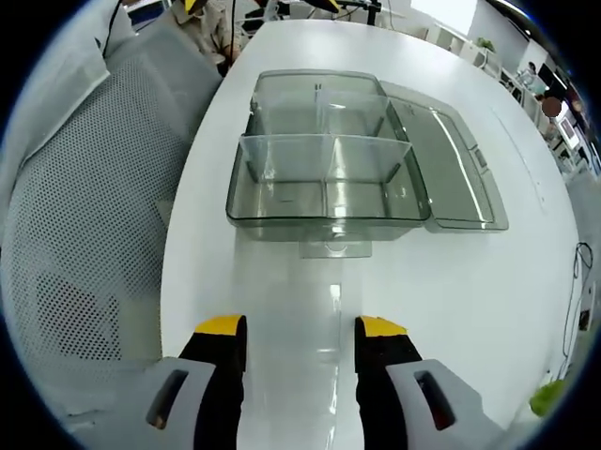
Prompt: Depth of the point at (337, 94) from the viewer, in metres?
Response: Approximately 0.124 metres.

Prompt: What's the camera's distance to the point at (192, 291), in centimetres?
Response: Approximately 12.8 centimetres.

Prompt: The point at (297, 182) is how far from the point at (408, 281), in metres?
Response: Approximately 0.115 metres.

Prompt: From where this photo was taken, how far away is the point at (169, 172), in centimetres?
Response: Approximately 17.3 centimetres.

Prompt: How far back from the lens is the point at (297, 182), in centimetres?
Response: Approximately 15.4 centimetres.

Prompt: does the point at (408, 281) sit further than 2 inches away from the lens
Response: Yes.

